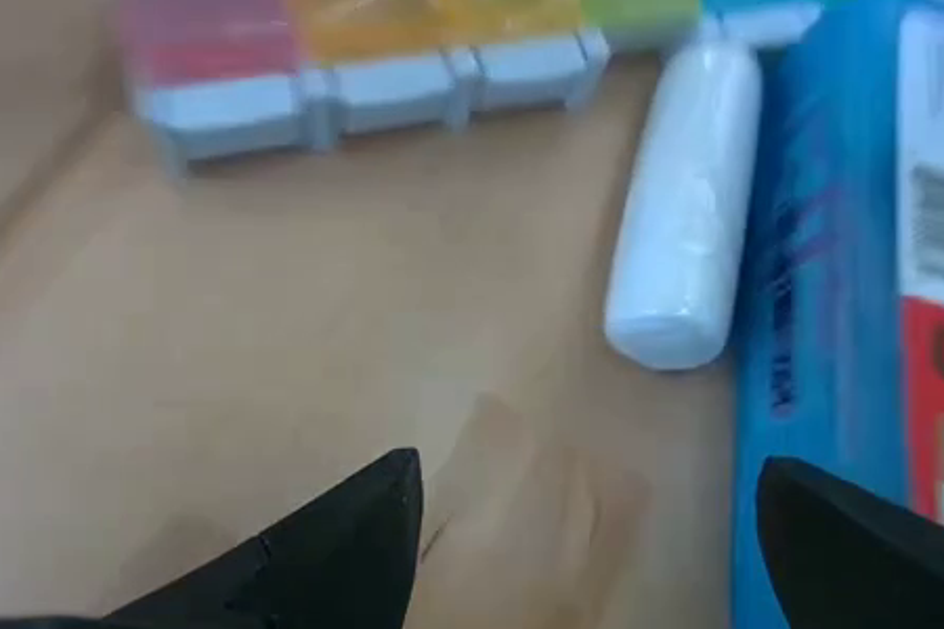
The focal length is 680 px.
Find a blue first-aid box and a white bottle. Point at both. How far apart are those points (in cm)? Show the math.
Blue first-aid box: pixel (926, 84), depth ≈ 14.3 cm
White bottle: pixel (682, 229), depth ≈ 14.6 cm
Gap across the image ≈ 6.0 cm
Depth gap = 14.6 − 14.3 = 0.3 cm
Distance = √(gap across the image² + depth gap²) = √(6.0² + 0.3²) = 6.0 cm
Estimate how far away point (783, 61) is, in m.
0.170
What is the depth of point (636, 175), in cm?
15.5
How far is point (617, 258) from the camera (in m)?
0.152
